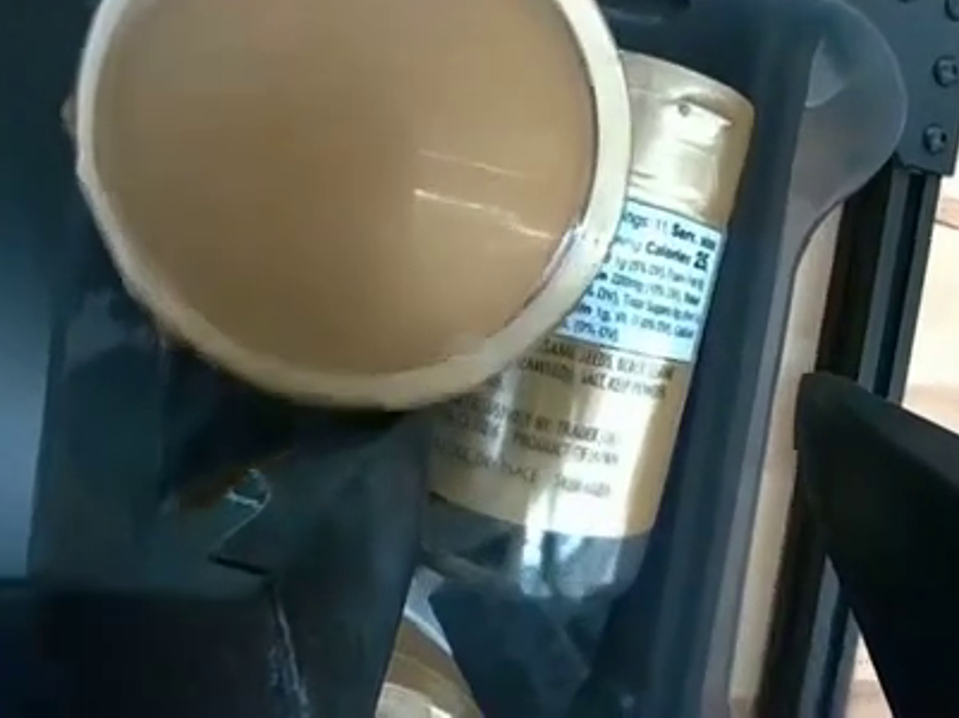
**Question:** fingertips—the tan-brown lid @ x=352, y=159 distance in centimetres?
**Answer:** 5.2

